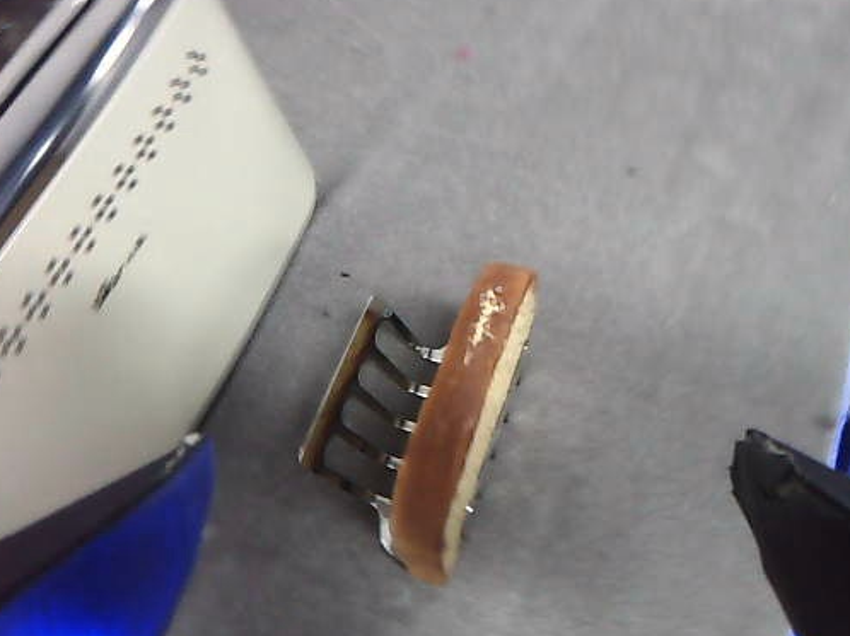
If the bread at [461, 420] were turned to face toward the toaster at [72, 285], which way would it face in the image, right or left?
Left.
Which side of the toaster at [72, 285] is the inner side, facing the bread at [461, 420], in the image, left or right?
Right.
